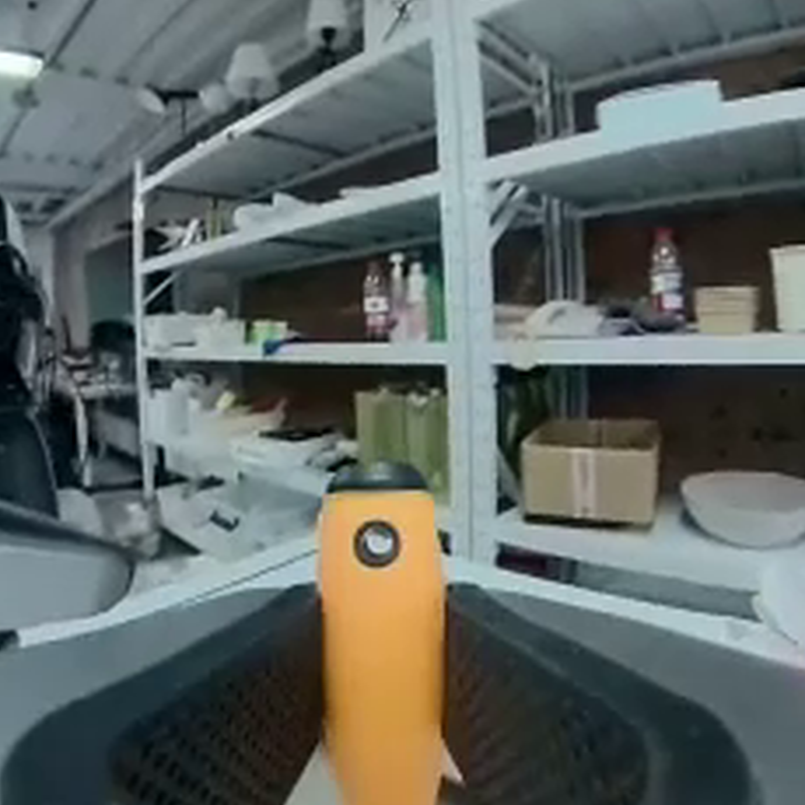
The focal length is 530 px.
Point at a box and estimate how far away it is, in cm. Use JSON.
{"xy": [593, 474], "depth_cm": 102.7}
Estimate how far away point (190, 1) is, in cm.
250.5
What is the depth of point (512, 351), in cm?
112.7
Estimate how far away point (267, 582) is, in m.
0.568
